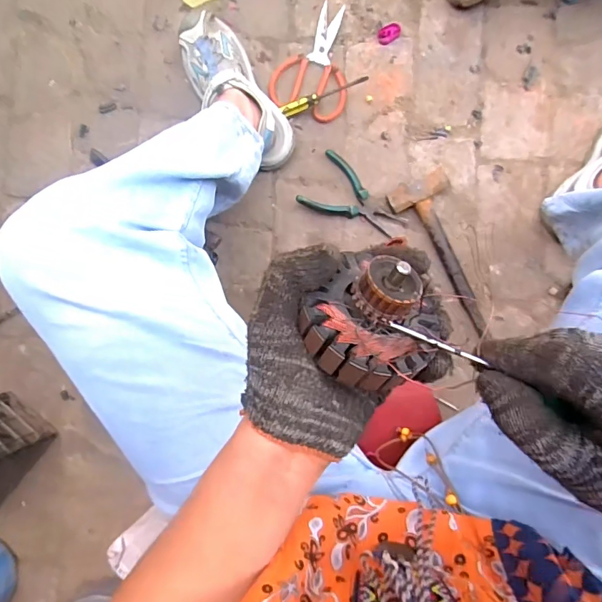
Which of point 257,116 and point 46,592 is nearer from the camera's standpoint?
point 257,116

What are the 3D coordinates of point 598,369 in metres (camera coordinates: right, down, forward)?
(0.135, 0.031, 0.199)

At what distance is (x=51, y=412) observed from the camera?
0.761 m

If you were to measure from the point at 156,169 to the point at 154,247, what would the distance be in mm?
111

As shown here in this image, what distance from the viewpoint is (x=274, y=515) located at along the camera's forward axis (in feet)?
0.817

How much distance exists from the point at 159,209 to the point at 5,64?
22.76 inches

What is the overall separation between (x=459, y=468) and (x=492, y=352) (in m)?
0.259

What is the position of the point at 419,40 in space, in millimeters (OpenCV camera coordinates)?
(204, -450, 755)

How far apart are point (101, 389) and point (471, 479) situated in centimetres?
35.4

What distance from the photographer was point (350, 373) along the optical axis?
218 millimetres

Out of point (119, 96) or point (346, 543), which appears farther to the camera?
point (119, 96)

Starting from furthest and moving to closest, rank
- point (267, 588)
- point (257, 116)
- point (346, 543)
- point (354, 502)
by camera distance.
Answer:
point (257, 116)
point (354, 502)
point (346, 543)
point (267, 588)

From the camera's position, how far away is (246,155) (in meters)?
0.613

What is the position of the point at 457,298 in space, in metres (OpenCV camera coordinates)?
(0.267, -0.004, 0.745)

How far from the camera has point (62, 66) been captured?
75.5 centimetres

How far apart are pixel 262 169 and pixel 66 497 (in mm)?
673

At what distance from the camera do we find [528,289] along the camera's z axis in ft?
2.457

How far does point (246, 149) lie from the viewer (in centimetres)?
62.0

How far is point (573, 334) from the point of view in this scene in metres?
0.222

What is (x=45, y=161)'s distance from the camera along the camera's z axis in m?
0.757

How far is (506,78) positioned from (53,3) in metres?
0.785

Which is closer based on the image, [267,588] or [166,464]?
[267,588]

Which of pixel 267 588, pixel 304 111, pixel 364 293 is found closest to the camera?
pixel 364 293
